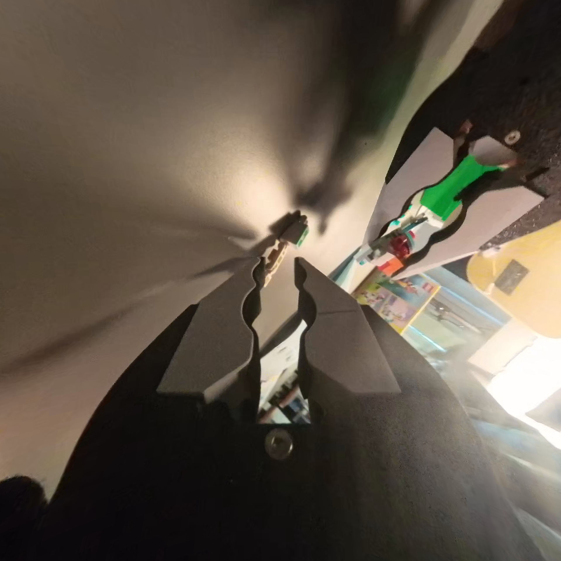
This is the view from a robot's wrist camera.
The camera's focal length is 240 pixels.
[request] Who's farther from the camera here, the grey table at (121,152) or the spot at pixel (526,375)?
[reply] the spot at pixel (526,375)
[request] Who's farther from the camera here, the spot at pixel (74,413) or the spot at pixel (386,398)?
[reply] the spot at pixel (74,413)
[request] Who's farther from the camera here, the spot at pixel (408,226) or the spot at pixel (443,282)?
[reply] the spot at pixel (443,282)
